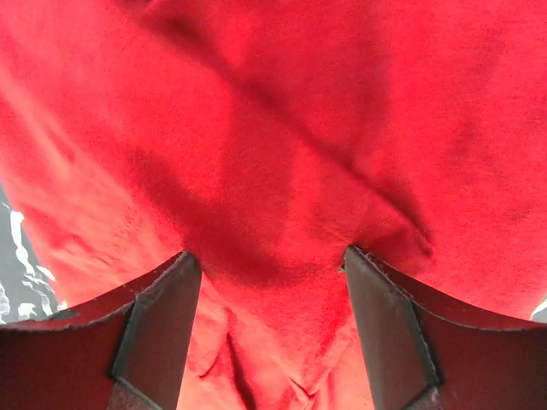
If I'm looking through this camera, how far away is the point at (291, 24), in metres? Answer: 0.106 metres
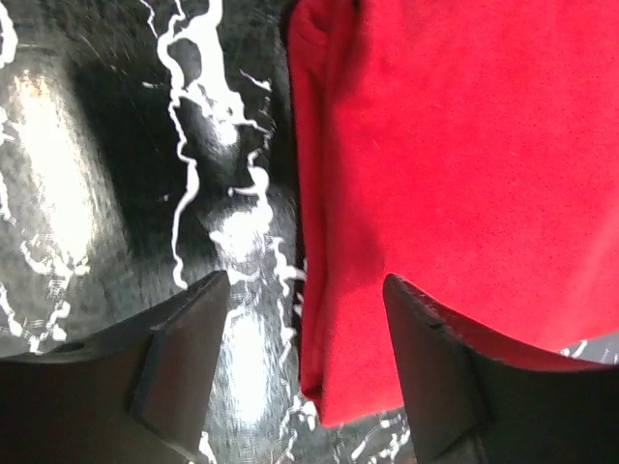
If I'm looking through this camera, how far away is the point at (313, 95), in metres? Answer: 0.131 metres
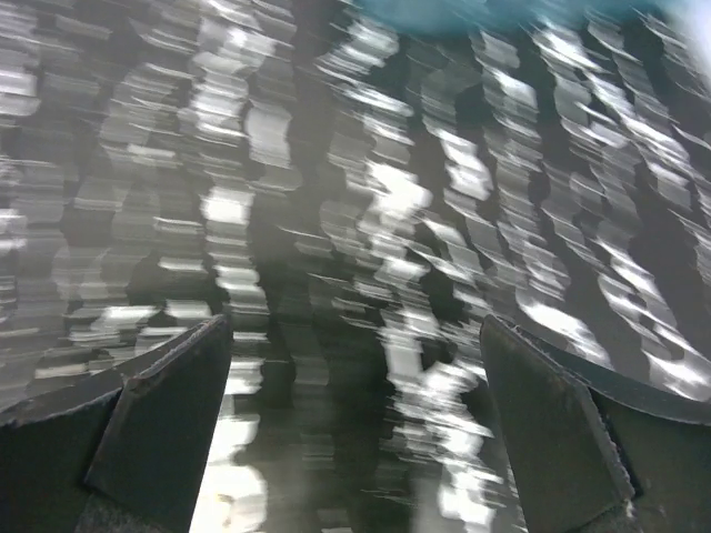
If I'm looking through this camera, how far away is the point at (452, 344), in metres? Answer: 0.271 metres
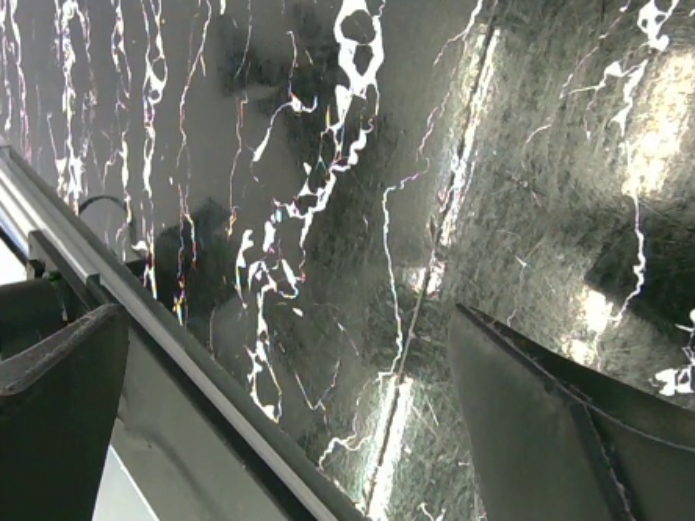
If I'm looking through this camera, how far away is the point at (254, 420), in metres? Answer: 0.306 metres
